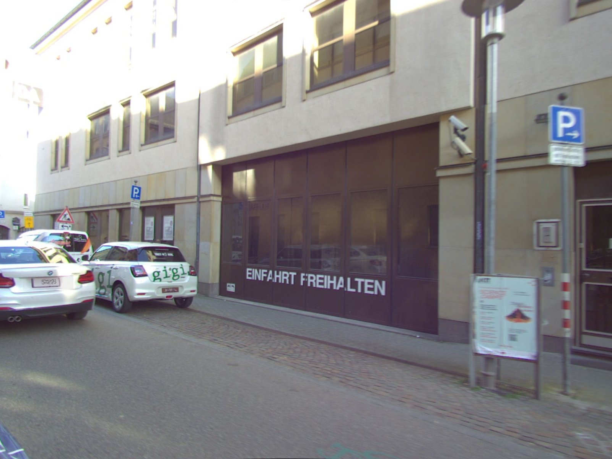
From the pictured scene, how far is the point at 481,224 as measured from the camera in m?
6.71

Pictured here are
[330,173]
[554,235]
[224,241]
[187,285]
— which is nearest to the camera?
[554,235]

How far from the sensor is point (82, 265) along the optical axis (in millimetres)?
6121

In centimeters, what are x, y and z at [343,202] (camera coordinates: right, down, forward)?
(88, -63, 901)

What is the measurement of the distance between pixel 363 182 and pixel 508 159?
305 cm

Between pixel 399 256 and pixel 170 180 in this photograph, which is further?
pixel 170 180

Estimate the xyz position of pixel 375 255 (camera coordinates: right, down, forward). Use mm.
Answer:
(1552, 567, 8658)

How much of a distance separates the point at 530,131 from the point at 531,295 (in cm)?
324

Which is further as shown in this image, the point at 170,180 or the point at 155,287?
the point at 170,180

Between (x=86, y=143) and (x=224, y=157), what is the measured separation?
10.2 meters

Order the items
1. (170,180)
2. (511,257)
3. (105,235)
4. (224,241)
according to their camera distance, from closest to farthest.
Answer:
(511,257) < (224,241) < (170,180) < (105,235)

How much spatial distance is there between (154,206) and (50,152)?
35.8ft

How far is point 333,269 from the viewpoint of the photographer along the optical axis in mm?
9280

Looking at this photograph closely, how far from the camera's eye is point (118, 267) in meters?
7.87

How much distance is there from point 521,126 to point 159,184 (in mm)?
11444

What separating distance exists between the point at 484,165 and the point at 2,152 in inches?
1415

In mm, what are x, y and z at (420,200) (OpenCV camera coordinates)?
(2327, -582, 7932)

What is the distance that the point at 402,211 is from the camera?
26.7ft

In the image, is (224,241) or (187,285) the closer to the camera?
(187,285)

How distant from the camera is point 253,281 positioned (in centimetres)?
1096

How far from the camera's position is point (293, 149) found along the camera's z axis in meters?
9.93

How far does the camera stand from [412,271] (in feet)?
26.3

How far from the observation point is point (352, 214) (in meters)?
8.90
